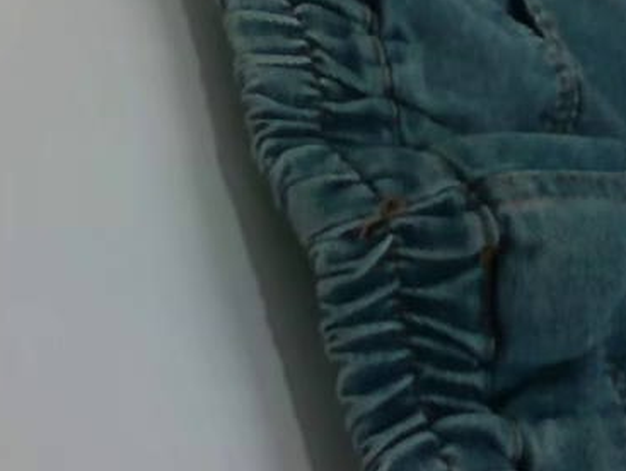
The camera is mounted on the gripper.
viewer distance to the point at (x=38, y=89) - 0.214 m.
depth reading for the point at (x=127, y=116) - 0.225 m.
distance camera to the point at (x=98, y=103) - 0.222 m.
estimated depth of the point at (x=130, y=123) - 0.225 m.
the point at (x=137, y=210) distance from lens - 0.216 m.
